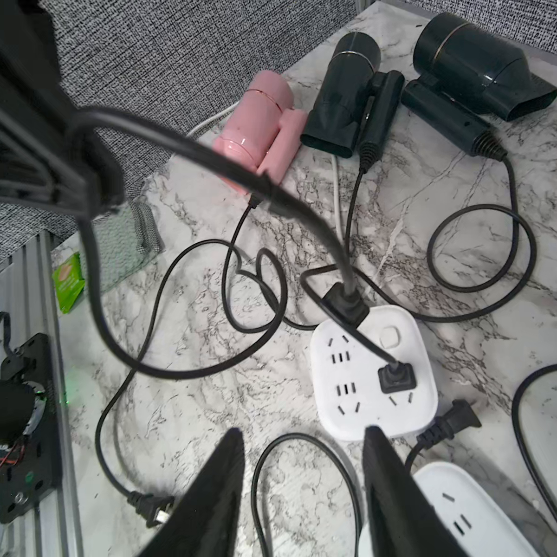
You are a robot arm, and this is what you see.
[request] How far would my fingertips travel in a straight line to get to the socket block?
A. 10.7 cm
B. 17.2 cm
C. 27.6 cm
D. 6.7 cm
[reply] B. 17.2 cm
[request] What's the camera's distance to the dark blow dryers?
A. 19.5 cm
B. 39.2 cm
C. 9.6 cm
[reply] B. 39.2 cm
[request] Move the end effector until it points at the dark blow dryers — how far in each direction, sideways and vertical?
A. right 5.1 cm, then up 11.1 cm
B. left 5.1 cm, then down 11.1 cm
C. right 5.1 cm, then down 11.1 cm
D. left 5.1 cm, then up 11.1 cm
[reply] A. right 5.1 cm, then up 11.1 cm
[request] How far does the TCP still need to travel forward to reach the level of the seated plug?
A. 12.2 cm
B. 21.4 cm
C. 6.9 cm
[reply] A. 12.2 cm
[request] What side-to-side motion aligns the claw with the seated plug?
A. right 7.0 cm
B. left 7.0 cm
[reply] A. right 7.0 cm
